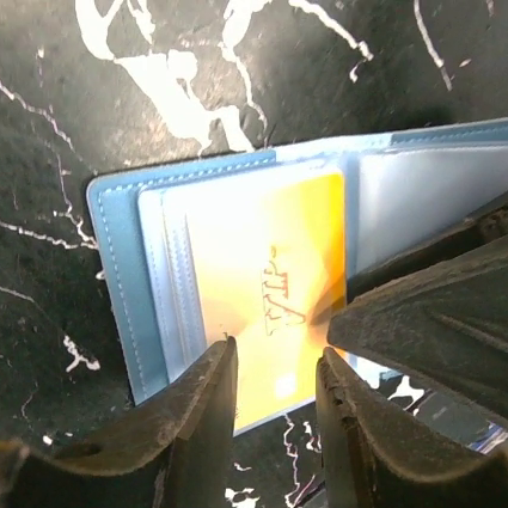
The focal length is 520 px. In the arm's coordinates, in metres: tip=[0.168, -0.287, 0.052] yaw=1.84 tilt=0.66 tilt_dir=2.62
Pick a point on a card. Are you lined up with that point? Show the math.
Card: at (267, 238)
Where the gripper would land if it went straight down: (235, 316)
Error right in the image: about 0.012 m
Error up in the image: about 0.025 m
Image right, in the arm's axes = (cos(yaw), sin(yaw)) = (cos(1.84), sin(1.84)) = (-0.266, 0.964)
Image up, in the arm's axes = (-sin(yaw), cos(yaw)) = (-0.964, -0.266)
Move = error right * image right + error up * image up = 0.012 * (-0.266, 0.964) + 0.025 * (-0.964, -0.266) = (-0.027, 0.005) m
Goal = tip + move = (0.168, -0.287) + (-0.027, 0.005) = (0.141, -0.282) m
Length of the move = sqrt((-0.027)^2 + 0.005^2) = 0.027 m
Lined up (within 0.02 m)? 0.027 >= 0.02, so no
